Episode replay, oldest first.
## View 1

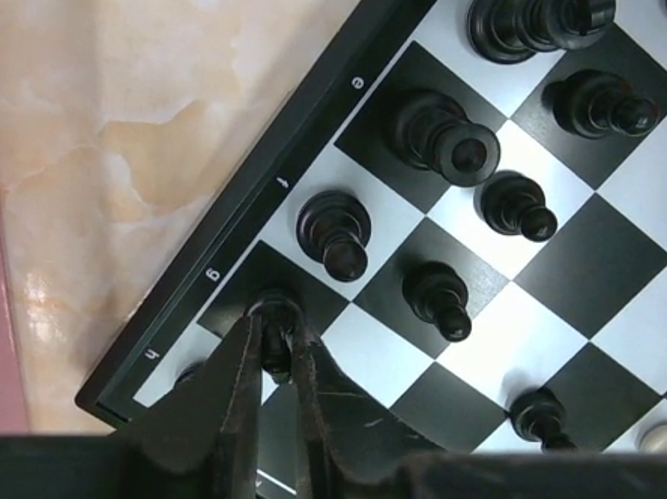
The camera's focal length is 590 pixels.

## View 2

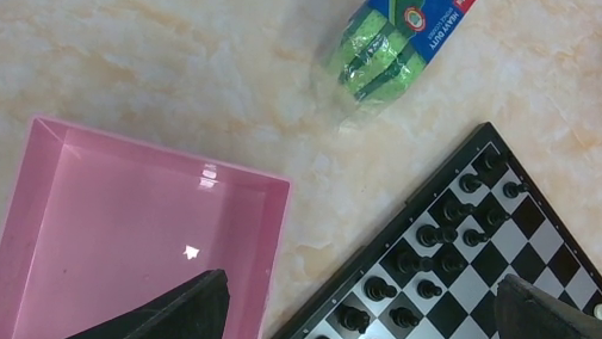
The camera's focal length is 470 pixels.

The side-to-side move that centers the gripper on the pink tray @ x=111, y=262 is 0.170 m left.
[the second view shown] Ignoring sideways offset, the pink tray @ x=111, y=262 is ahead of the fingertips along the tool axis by 0.103 m.
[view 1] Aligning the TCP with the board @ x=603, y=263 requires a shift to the right.
